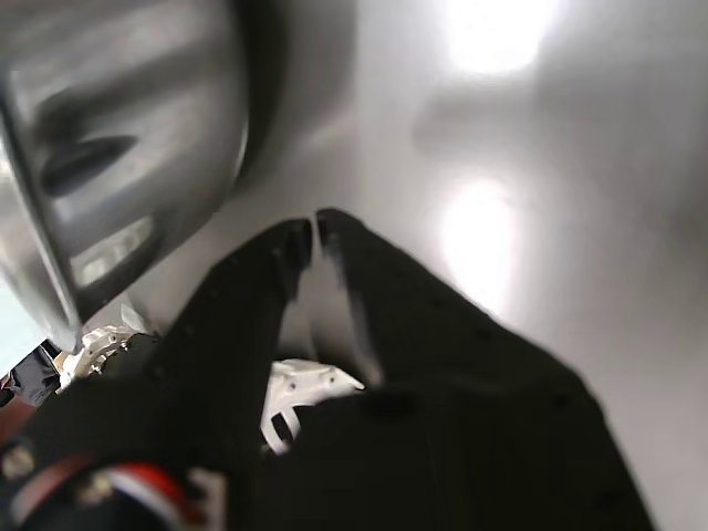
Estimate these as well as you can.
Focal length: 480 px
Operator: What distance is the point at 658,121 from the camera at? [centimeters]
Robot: Approximately 9.2 cm
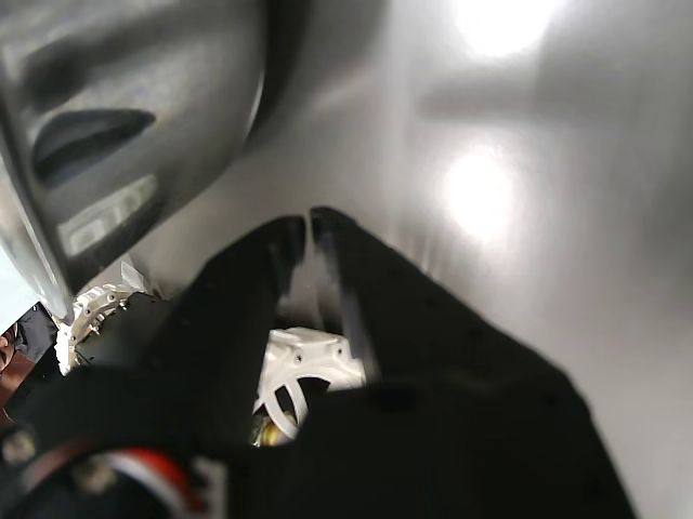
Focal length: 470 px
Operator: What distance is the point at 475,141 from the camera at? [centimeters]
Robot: Approximately 12.5 cm
